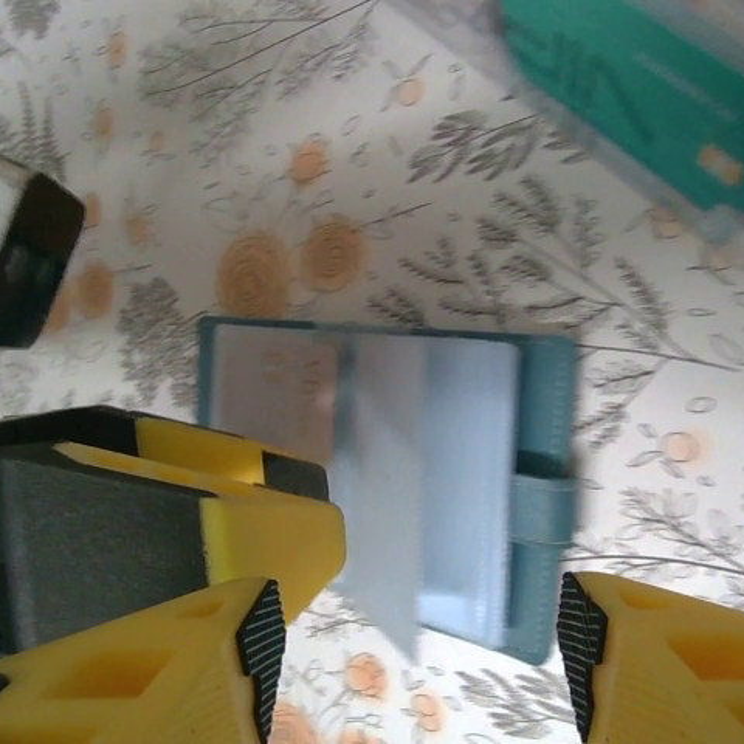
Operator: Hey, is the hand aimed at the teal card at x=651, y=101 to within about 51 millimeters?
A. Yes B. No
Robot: B
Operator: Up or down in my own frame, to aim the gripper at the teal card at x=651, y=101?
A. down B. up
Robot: B
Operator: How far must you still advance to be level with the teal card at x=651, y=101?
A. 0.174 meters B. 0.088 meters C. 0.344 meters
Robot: B
